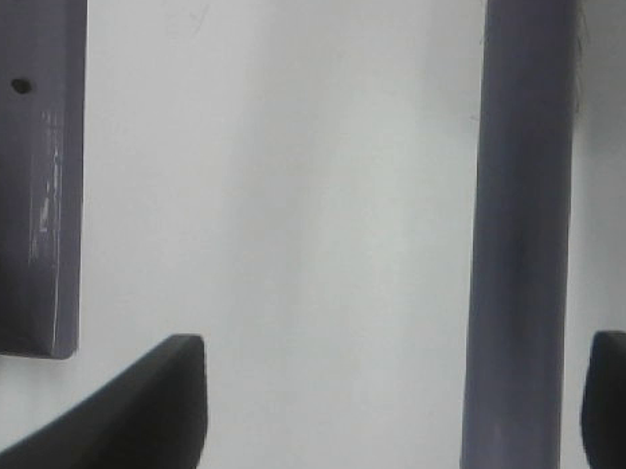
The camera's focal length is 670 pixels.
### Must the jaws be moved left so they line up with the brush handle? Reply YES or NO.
NO

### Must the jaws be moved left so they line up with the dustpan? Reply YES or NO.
YES

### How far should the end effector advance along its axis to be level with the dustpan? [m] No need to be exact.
0.27 meters

